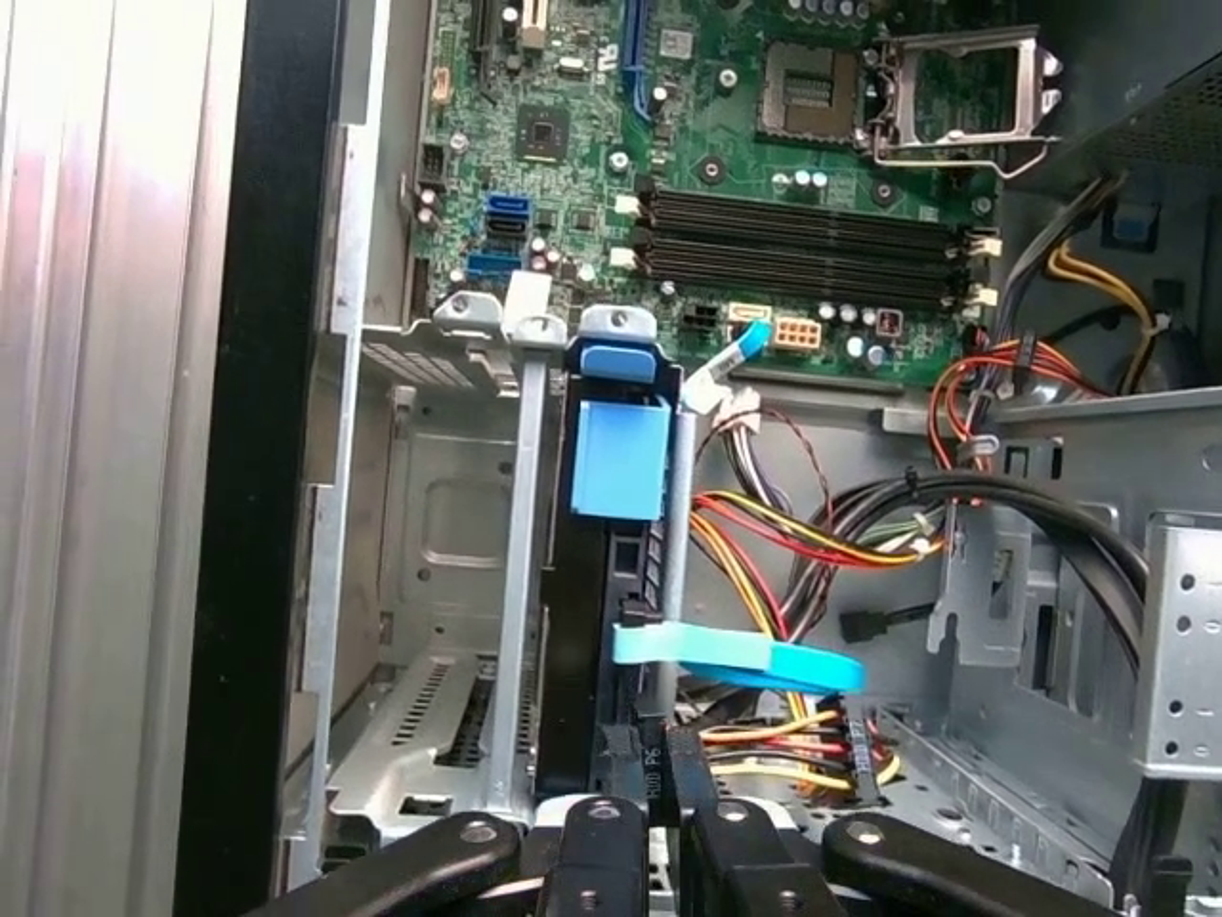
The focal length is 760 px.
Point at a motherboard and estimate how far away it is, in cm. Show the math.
Position in the image: (655, 153)
Edge pixels: (419, 166), (993, 194)
Size in pixels = sqrt((993 - 419)^2 + (194 - 166)^2) = 575 px
Real size: about 24.2 cm
Depth = focal length * real size / size in pixels = 760 * 24.2 / 575 = 32.0 cm
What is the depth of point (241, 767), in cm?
15.2
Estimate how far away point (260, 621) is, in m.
0.15
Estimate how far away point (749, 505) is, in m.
0.27
